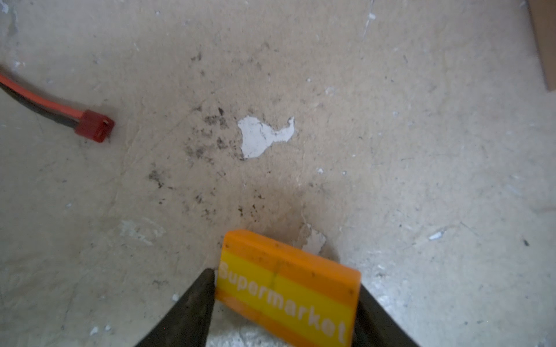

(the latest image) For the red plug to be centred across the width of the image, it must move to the right.
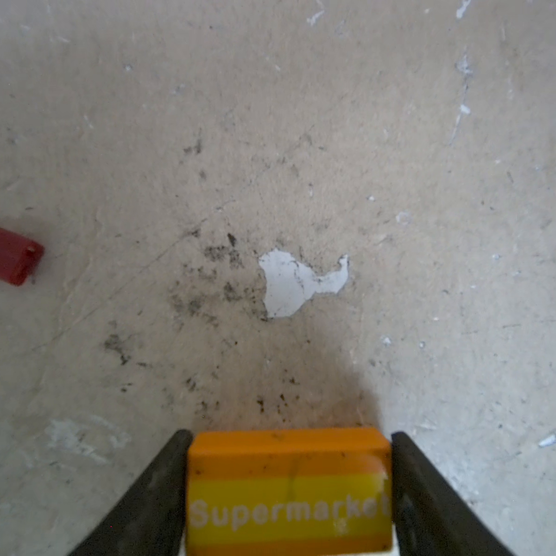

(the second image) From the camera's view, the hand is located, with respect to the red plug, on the right.
